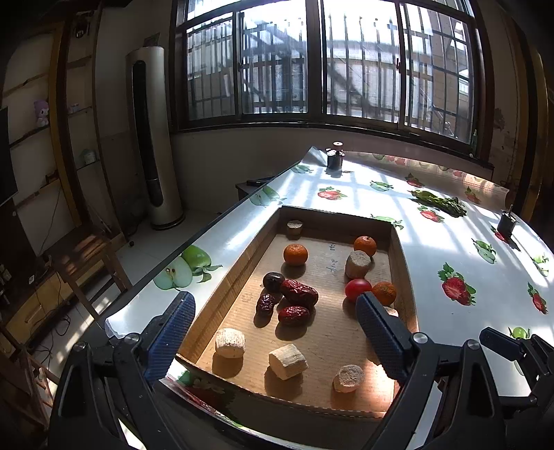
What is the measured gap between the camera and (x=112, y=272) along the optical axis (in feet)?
3.49

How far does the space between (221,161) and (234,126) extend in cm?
32.9

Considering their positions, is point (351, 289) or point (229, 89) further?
point (229, 89)

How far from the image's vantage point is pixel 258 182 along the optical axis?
134.5 centimetres

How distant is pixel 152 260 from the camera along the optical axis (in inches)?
57.99

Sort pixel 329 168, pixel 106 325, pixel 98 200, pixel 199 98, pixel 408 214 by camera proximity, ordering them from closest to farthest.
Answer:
pixel 106 325
pixel 408 214
pixel 329 168
pixel 98 200
pixel 199 98

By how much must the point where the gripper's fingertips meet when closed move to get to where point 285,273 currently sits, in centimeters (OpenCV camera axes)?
(1.2, 1.9, 15.2)

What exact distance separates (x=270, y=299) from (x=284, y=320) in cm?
3.0

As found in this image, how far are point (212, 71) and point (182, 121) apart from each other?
574mm

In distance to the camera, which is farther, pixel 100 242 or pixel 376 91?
pixel 376 91

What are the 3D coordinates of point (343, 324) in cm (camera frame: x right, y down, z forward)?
(7.3, 9.9, 20.8)

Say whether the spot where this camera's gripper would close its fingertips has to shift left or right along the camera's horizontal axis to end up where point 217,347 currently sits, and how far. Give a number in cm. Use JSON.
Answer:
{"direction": "left", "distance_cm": 5.3}

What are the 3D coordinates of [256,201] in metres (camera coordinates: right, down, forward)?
(-0.042, -0.065, 0.438)

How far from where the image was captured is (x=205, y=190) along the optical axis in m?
1.90

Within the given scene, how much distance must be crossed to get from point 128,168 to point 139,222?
22.98 inches

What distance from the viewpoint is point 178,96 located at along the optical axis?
156.1 cm

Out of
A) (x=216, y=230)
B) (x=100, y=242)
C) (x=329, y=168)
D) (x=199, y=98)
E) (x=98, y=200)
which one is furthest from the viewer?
(x=199, y=98)

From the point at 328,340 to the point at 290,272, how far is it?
112 millimetres

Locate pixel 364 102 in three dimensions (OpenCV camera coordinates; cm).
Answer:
(61.9, -91.8, 119.4)

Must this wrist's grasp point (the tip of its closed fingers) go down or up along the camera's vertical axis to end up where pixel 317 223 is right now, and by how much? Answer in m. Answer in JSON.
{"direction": "up", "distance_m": 0.051}

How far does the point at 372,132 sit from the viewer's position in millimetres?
1159

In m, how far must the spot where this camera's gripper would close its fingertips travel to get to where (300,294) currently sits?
0.10

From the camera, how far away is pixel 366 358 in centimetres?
17.2

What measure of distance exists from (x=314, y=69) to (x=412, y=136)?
0.82 metres

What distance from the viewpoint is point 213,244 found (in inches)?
12.69

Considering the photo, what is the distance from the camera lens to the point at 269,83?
1.36 m
